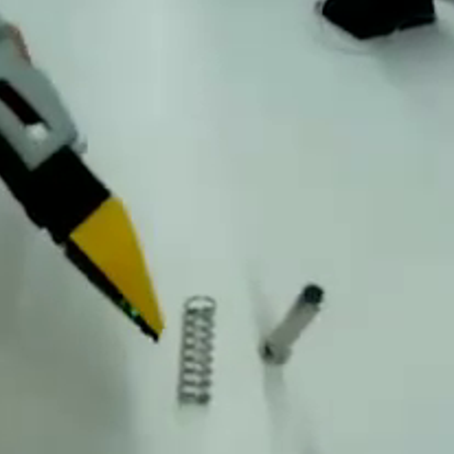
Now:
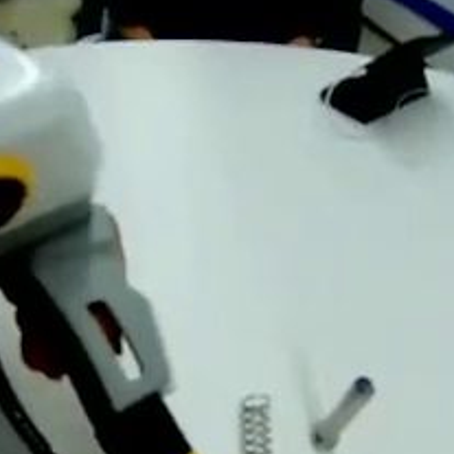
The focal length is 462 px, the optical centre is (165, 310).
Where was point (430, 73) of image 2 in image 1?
[439, 3]
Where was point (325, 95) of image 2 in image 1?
[319, 5]
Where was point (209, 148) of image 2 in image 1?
[187, 47]
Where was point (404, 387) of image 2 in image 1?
[369, 308]
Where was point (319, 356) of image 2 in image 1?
[275, 265]
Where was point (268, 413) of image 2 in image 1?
[213, 318]
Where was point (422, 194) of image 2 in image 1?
[412, 115]
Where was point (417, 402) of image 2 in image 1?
[381, 326]
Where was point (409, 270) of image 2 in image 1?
[388, 188]
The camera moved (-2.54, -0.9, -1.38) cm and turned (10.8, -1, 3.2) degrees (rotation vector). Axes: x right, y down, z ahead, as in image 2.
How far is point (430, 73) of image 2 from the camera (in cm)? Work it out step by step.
Match in image 1: (439, 3)
Lens distortion: too large to triangulate
Depth ≈ 61.4 cm
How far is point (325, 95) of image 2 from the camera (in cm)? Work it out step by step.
Match in image 1: (319, 5)
Lens distortion: too large to triangulate
Depth ≈ 47.4 cm
